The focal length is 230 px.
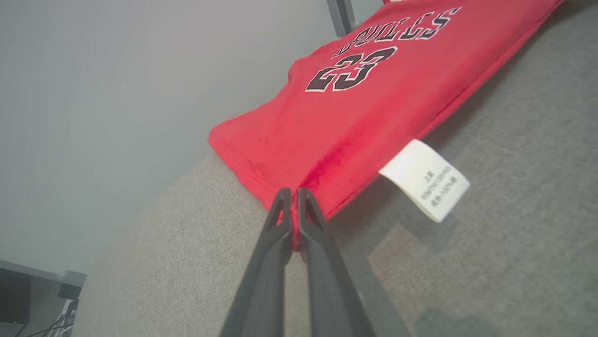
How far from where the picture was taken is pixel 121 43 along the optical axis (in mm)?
384

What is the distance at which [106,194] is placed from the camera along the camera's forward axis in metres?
0.512

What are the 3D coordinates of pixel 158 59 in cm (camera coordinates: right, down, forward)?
(-26.5, -22.6, 42.4)

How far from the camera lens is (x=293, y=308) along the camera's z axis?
14.9 centimetres

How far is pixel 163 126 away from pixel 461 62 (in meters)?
0.532

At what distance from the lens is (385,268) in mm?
138

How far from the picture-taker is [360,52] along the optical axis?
269mm

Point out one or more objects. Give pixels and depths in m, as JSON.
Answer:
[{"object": "red hem", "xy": [257, 181], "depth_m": 0.208}]

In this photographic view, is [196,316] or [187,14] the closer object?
[196,316]

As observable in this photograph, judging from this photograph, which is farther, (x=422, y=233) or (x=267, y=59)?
(x=267, y=59)

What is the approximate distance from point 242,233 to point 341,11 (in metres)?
0.604

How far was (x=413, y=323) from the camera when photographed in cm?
11.9

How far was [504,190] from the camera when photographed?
13.1cm

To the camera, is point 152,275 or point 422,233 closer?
point 422,233

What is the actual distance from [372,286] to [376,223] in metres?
0.040

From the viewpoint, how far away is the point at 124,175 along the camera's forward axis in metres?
0.510

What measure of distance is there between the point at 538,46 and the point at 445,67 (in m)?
0.089

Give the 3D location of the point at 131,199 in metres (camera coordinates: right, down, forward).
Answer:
(-0.406, 0.048, 0.548)
